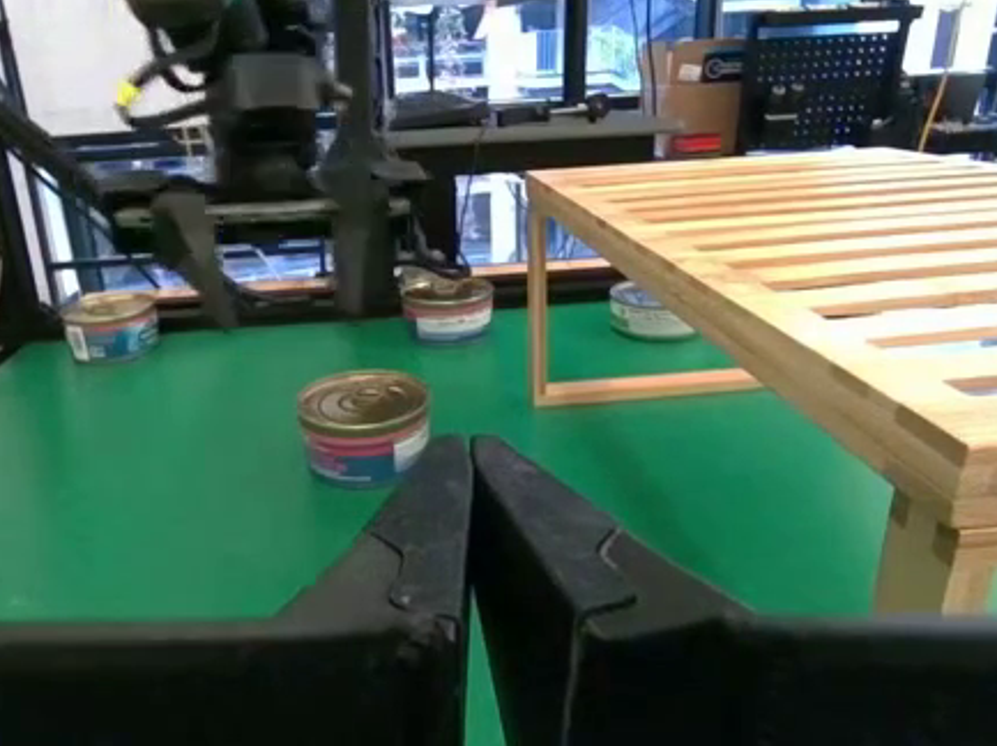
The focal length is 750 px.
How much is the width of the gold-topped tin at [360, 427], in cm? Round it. 8
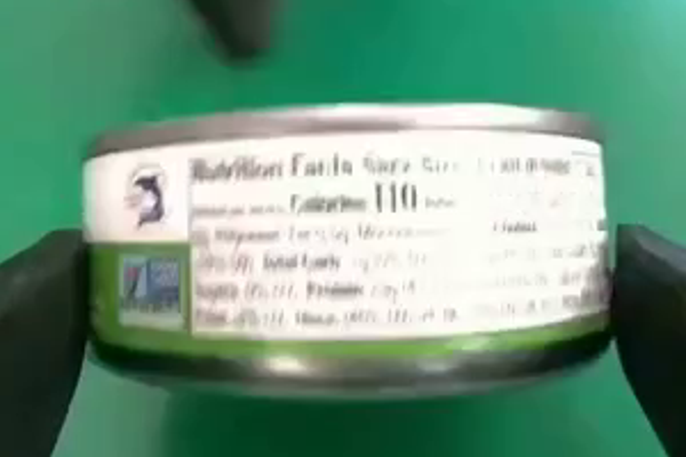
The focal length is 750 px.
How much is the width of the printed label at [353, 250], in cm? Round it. 2
